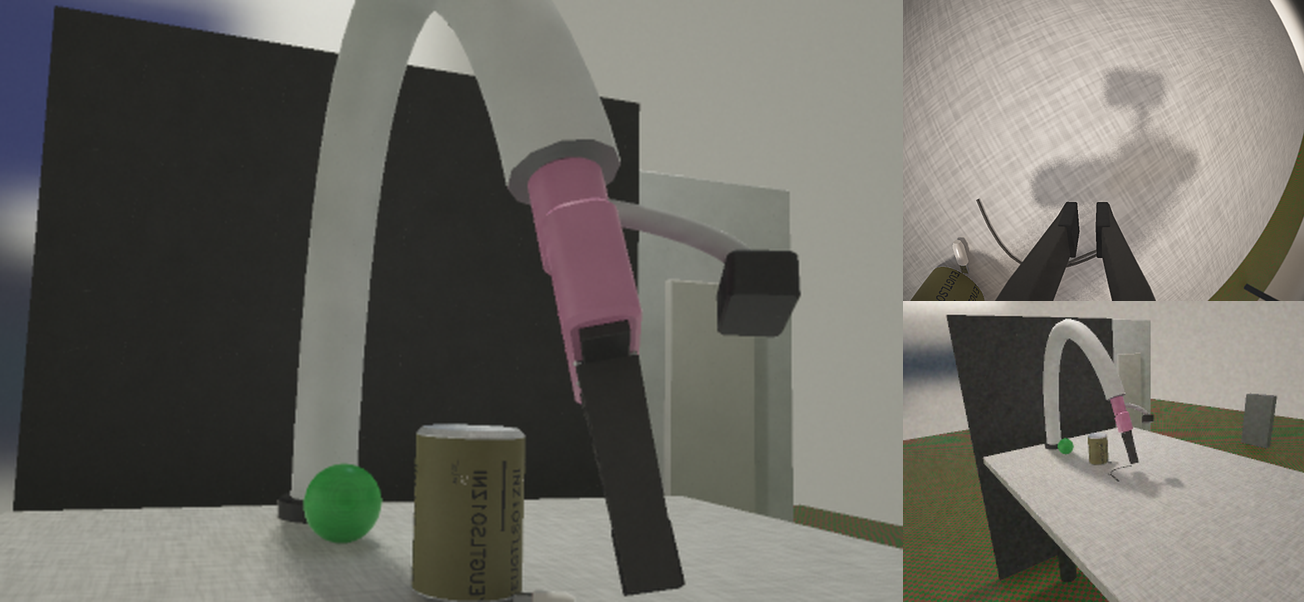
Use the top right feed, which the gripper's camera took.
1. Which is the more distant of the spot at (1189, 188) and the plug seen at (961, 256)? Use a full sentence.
Of the pair the spot at (1189, 188) and the plug seen at (961, 256), the one farther out is the spot at (1189, 188).
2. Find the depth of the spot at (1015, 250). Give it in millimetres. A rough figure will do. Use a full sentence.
The z-distance from the camera to the spot at (1015, 250) is 156 mm.
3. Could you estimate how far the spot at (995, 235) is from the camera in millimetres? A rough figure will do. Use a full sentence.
The spot at (995, 235) has a depth from the camera of 147 mm.
